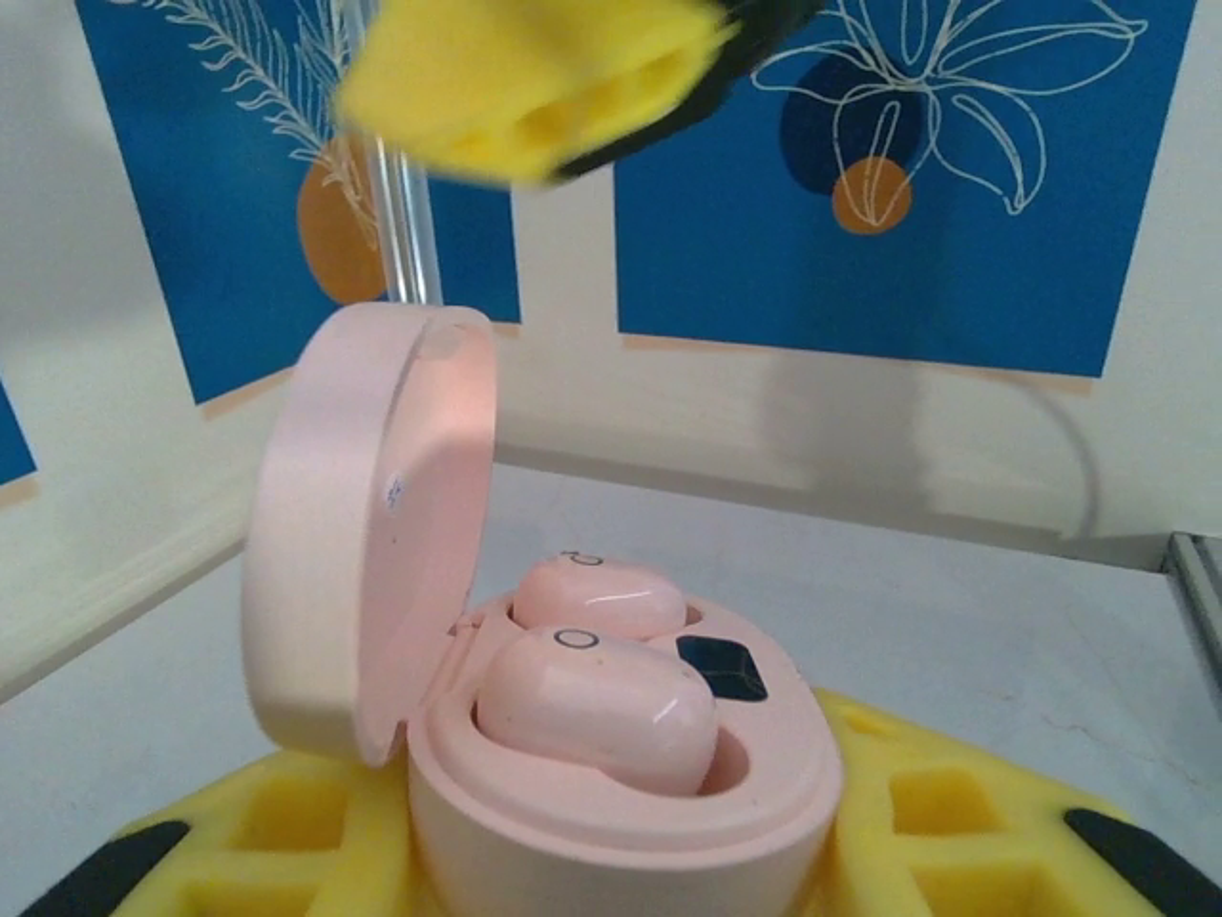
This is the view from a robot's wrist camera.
Trimming one side off the image so that the part of the charging case at pixel (367,673) is cut out, which side goes, the left or right?
(A) right
(B) left
B
Which half of the frame is the worse place to drop a tool that must not touch the part of the charging case at pixel (367,673), right or left?
(A) left
(B) right
A
